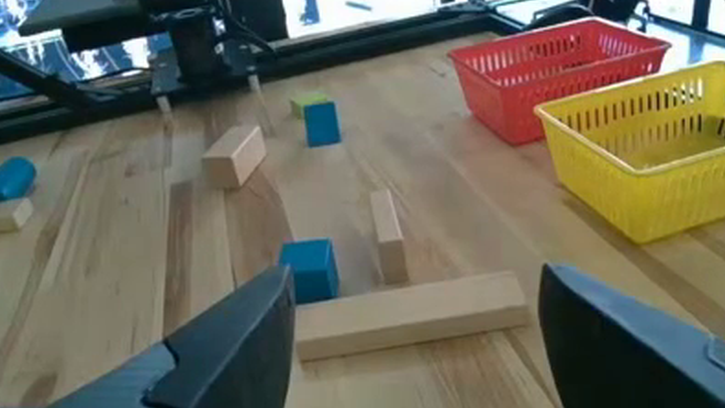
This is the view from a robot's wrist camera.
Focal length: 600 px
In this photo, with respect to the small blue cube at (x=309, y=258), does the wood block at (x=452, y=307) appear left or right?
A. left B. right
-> B
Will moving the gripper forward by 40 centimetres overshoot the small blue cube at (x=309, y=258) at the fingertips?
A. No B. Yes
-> B
